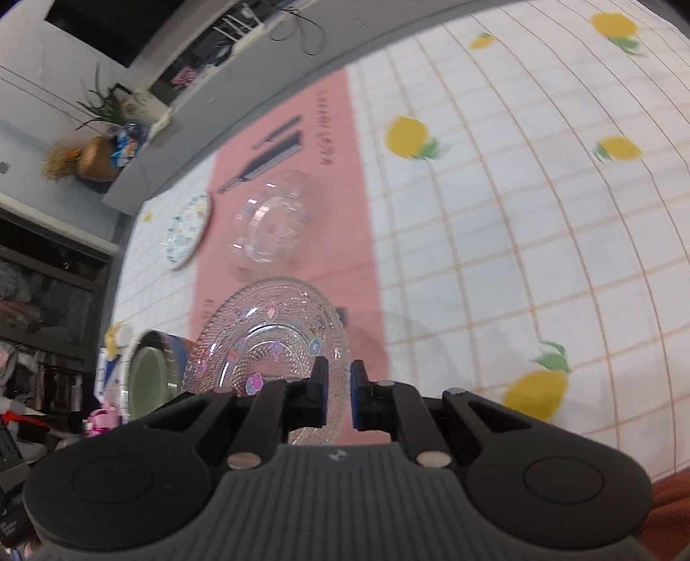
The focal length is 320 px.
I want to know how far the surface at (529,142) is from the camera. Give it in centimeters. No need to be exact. Maybe 24cm.
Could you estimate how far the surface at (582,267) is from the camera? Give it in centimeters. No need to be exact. About 19cm.
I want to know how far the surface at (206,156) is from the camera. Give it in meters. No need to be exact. Its depth is about 1.60m.
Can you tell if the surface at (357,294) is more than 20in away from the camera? no
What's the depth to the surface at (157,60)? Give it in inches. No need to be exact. Estimated at 49in.
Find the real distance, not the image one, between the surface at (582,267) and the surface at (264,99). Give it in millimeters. It's about 1628mm.
